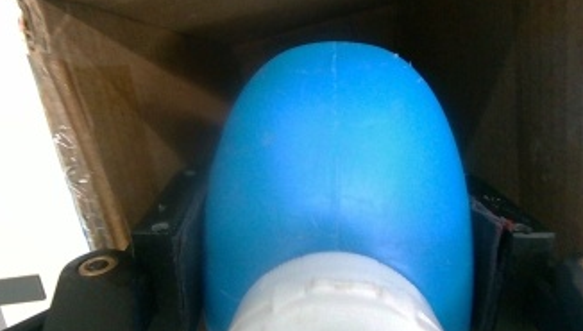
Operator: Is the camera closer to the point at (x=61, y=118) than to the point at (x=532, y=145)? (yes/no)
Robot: yes
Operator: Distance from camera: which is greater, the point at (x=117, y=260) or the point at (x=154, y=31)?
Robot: the point at (x=154, y=31)
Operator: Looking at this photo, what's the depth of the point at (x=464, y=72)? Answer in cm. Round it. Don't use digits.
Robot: twelve centimetres
